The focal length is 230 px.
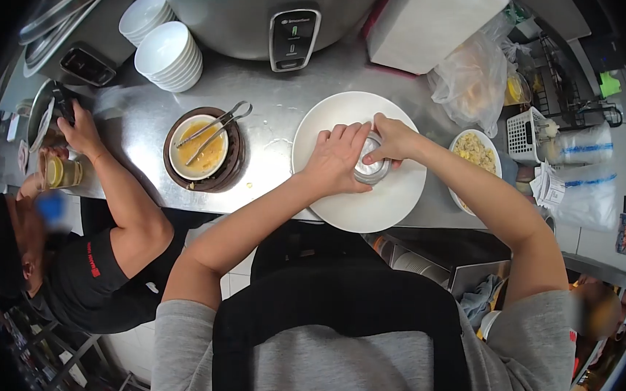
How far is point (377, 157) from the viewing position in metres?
0.354

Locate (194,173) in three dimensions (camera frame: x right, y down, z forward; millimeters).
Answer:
(-202, -38, 344)

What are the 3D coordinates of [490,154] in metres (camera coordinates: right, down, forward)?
(0.444, -0.108, 0.426)

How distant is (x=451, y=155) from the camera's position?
0.807 ft

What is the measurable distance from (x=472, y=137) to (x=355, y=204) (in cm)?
33.5

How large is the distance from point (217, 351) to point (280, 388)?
2.22 inches

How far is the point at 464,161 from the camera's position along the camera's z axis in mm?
233

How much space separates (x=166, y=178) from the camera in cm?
38.9

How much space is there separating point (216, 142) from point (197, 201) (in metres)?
0.121

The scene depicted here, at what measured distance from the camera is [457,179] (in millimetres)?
236

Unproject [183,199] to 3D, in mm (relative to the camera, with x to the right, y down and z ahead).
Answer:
(-253, 6, 386)

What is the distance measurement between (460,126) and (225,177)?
53.2cm

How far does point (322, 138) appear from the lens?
36.0 cm

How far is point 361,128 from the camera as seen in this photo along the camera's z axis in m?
0.351

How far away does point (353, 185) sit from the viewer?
35.8 cm

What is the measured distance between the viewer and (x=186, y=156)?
1.128ft
